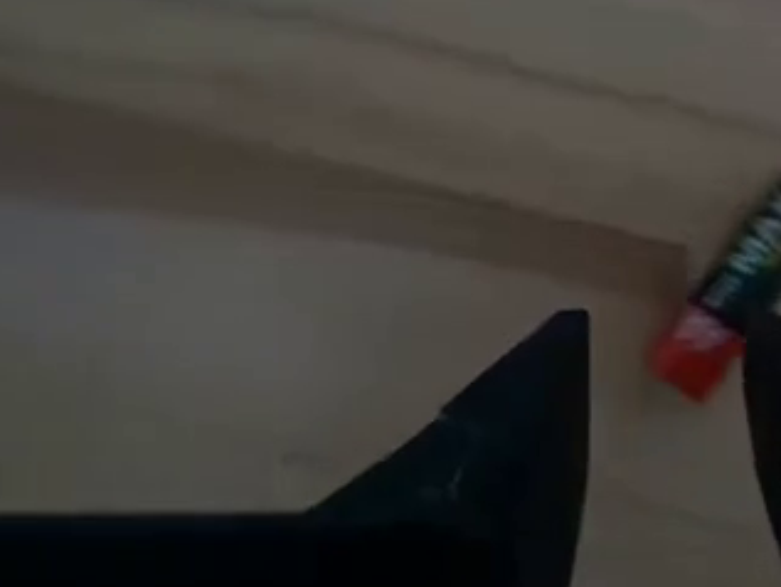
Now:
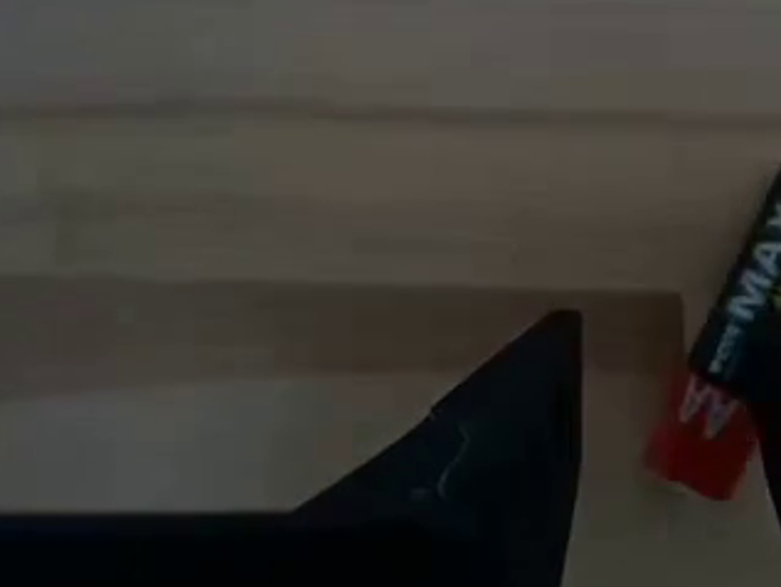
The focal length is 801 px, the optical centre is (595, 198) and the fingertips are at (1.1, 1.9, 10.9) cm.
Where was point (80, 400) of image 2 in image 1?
[208, 229]
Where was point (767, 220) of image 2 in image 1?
[770, 202]
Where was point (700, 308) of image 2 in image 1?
[704, 258]
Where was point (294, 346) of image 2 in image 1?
[384, 224]
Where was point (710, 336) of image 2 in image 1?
[709, 279]
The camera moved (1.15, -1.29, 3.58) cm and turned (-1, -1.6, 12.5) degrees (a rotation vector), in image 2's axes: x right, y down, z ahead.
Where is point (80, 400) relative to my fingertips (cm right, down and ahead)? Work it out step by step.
In image 1: (208, 229)
Lens distortion: small
Without the rotation = (208, 229) rotated by (1, 1.6, -12.5) degrees = (250, 294)
Disparity in x = 250 - 80 = 170 px
Pixels from centre = 250 - 595 = -345 px
Depth = (focal length * move right - pixels from centre * move ahead) / disparity = (801 * 1.15 - (-345) * 3.58) / 170 = (921.15 - (-1235.1)) / 170 = 2156.25 / 170 = 12.7 cm
Right of the camera: about -8.3 cm
Down from the camera: about 3.3 cm
Offset = (right, down, depth) - fingertips = (-8.3, 3.3, 12.7) - (1.1, 1.9, 10.9) = (-9.4, 1.4, 1.8) cm
Between the fingers? no
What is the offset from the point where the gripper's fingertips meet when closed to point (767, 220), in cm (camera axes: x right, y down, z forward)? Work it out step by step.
In image 1: (770, 202)
Lens distortion: small
Without the rotation = (770, 202) rotated by (1, 1.6, -12.5) degrees = (789, 147)
Disparity in y = 147 - 220 = -73 px
Pixels from centre = 147 - 198 = -51 px
Depth = (focal length * move down - pixels from centre * move ahead) / disparity = (801 * (-1.29) - (-51) * 3.58) / (-73) = (-1033.29 - (-182.58)) / (-73) = -850.71 / (-73) = 11.7 cm
Right of the camera = (x - centre x) * depth / focal length = (767 - 595) * 11.7 / 801 = 2.5 cm
Down from the camera = (y - centre y) * depth / focal length = (220 - 198) * 11.7 / 801 = 0.3 cm
Offset = (right, down, depth) - fingertips = (2.5, 0.3, 11.7) - (1.1, 1.9, 10.9) = (1.4, -1.6, 0.8) cm
Between the fingers? maybe
